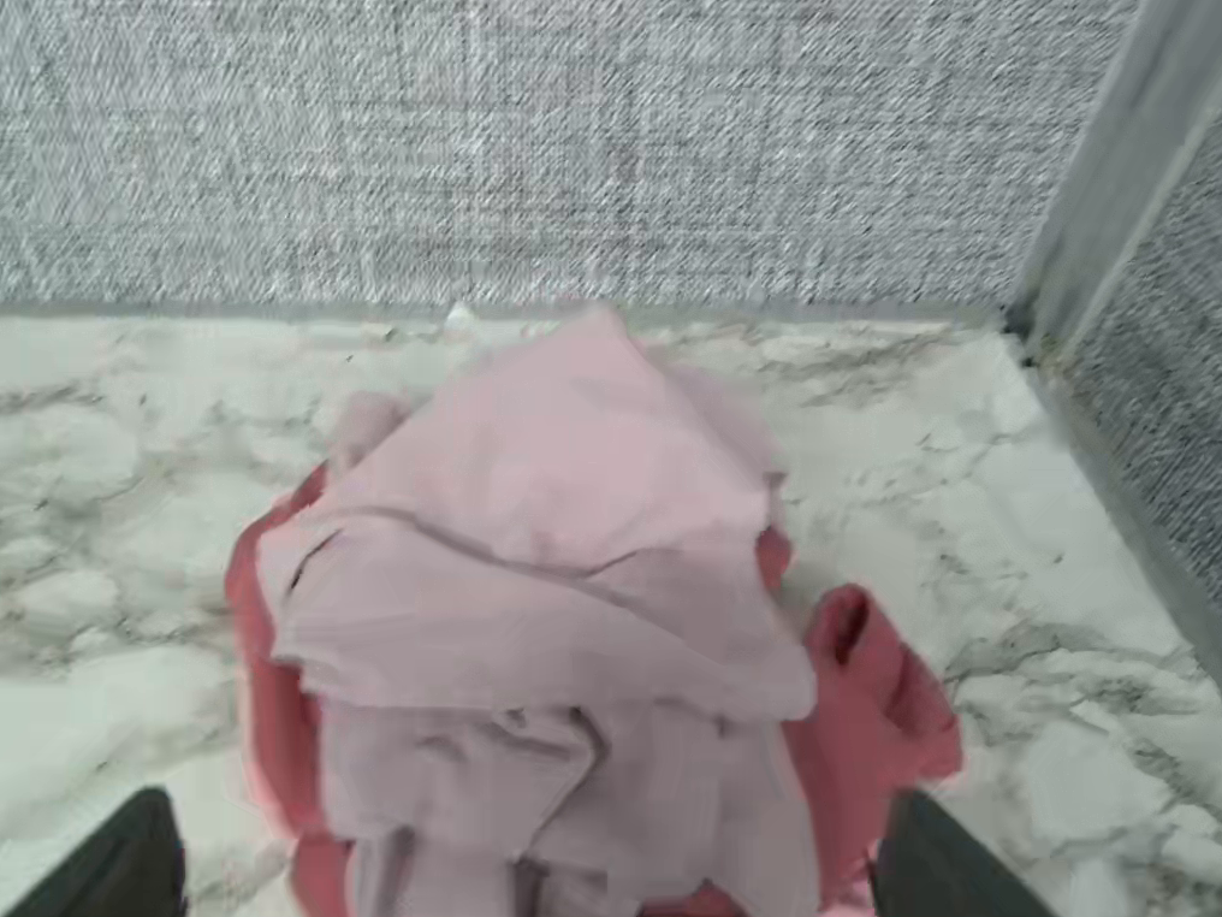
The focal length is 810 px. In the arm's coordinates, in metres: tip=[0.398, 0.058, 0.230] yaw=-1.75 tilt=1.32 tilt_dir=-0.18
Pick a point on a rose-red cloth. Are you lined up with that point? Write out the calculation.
Rose-red cloth: at (877, 739)
Spot straight below the gripper: below the picture
Offset right in the picture ≈ 0.112 m
Offset up in the picture ≈ 0.084 m
Picture right, in the arm's axes = (cos(yaw), sin(yaw)) = (cos(-1.75), sin(-1.75)) = (-0.178, -0.984)
Picture up, in the arm's axes = (-sin(yaw), cos(yaw)) = (0.984, -0.178)
Move = offset right · picture right + offset up · picture up = 0.112 · (-0.178, -0.984) + 0.084 · (0.984, -0.178) = (0.063, -0.125) m
Target = tip + move = (0.398, 0.058) + (0.063, -0.125) = (0.461, -0.067) m
Distance to move = √(0.063² + (-0.125)²) = 0.140 m
Lined up (within 0.02 m)? 0.140 ≥ 0.02, so no
